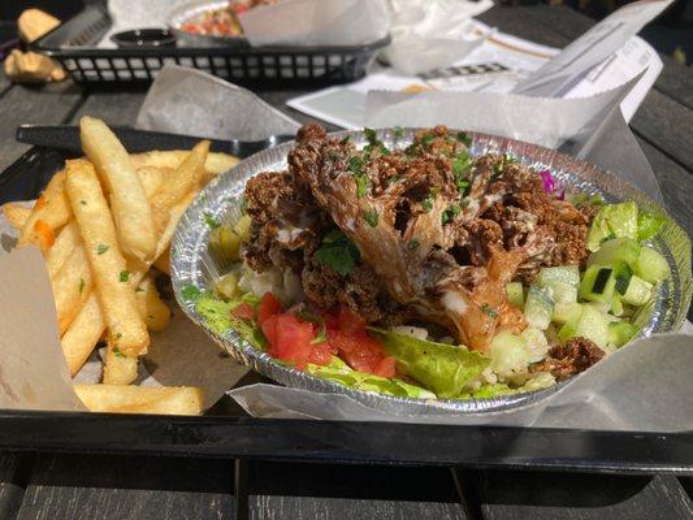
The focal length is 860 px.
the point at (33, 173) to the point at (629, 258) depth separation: 84 millimetres.
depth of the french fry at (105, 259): 315 millimetres.
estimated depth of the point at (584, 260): 316 millimetres.
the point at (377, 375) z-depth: 288 millimetres.
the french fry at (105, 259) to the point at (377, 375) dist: 110 millimetres.
